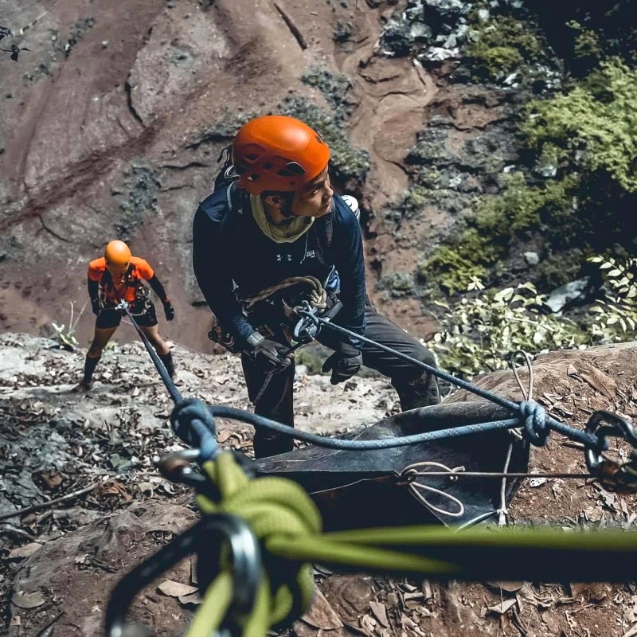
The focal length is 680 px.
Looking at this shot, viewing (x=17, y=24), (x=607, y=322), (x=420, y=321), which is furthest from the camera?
(x=17, y=24)

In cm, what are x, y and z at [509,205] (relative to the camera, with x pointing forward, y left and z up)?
(947, -265, 157)

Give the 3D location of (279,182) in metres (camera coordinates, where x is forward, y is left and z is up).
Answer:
(3.27, 0.19, 0.65)

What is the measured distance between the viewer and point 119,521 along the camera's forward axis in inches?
135

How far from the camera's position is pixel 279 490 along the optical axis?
42.0 inches

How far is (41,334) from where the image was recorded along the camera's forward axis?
31.0ft

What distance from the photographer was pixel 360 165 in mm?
9859

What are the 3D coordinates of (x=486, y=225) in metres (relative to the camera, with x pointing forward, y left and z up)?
(9.48, -2.35, 1.29)

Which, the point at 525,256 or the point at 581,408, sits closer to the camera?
the point at 581,408

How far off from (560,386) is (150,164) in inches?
320

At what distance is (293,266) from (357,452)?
120cm

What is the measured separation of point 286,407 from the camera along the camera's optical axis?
13.9 feet

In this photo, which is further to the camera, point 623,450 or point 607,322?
point 607,322

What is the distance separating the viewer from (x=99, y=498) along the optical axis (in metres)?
4.75

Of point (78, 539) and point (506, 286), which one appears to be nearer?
point (78, 539)

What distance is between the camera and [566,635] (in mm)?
2504

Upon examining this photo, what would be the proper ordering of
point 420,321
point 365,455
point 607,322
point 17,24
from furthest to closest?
1. point 17,24
2. point 420,321
3. point 607,322
4. point 365,455

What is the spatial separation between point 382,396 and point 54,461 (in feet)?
10.4

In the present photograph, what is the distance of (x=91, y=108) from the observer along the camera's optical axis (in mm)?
10328

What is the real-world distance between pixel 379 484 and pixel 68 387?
223 inches

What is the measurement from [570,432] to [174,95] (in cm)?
970

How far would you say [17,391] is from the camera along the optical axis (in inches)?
277

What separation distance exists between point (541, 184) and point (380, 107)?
274 cm
